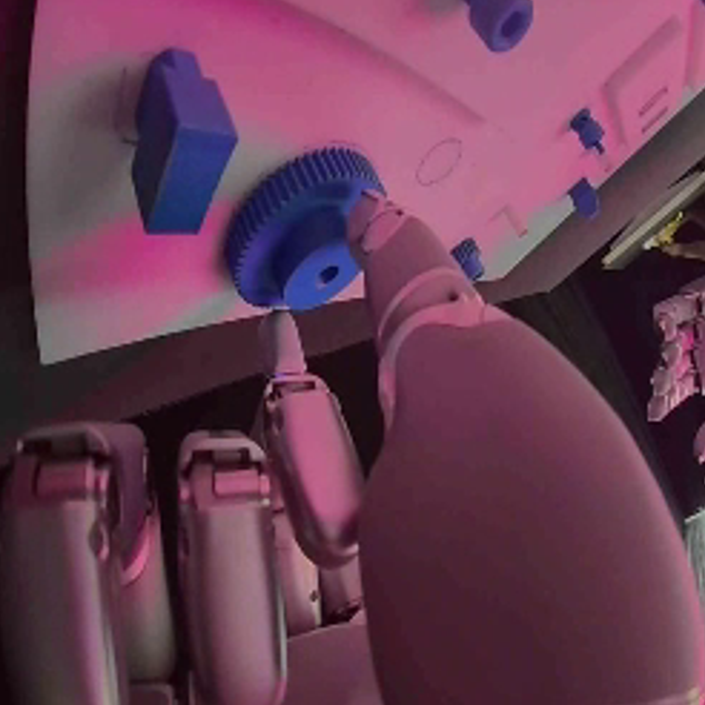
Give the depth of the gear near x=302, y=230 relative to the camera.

123 mm

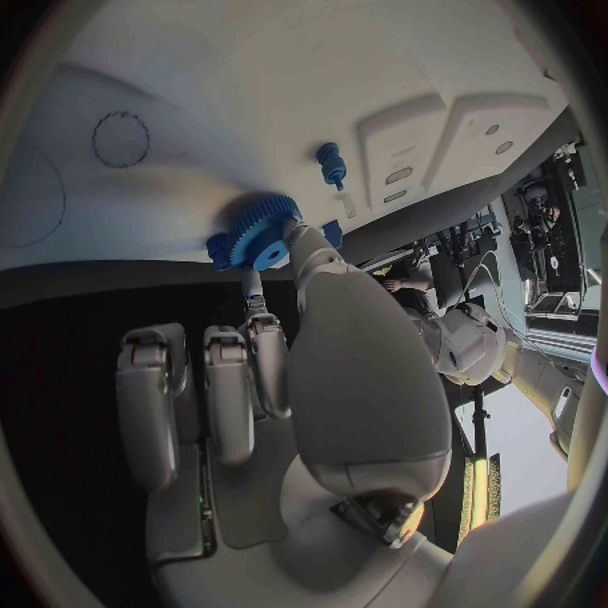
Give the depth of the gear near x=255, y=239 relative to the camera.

125 mm

